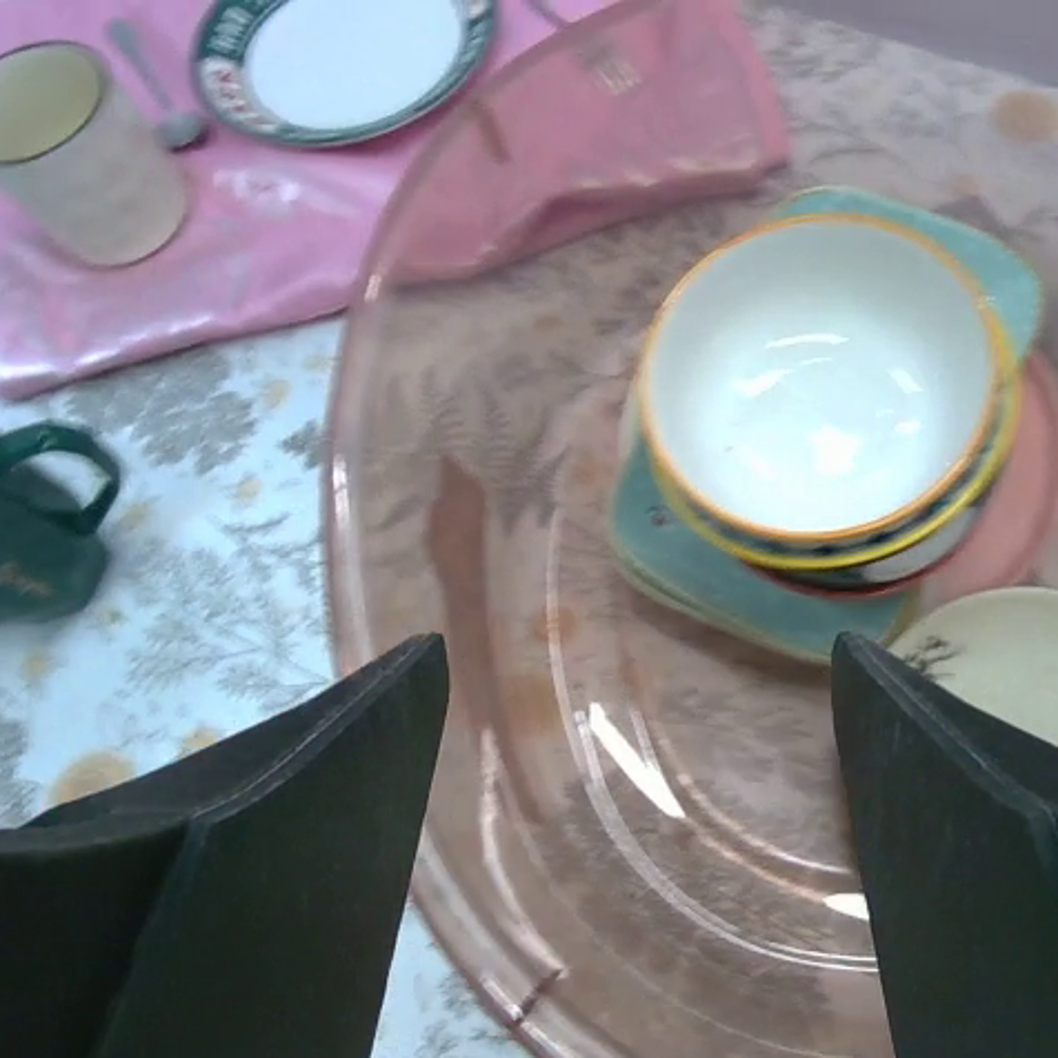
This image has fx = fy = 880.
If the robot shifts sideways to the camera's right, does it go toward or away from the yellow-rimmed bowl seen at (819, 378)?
toward
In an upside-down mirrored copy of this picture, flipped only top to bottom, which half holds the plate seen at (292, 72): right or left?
left
